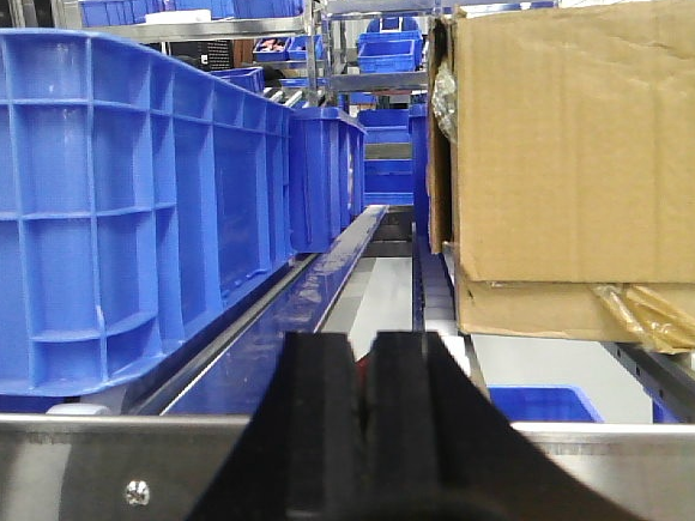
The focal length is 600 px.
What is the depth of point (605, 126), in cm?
33.2
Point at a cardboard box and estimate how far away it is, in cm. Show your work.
Location: (596, 158)
Edge pixels: (586, 8), (586, 338)
Size in pixels = 338 − 8 = 330 px
Actual size ≈ 18.8 cm
Distance from the camera = focal length × actual size / size in pixels = 600 × 18.8 / 330 = 34.2 cm
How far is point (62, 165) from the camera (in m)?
0.267
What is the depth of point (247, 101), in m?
0.465
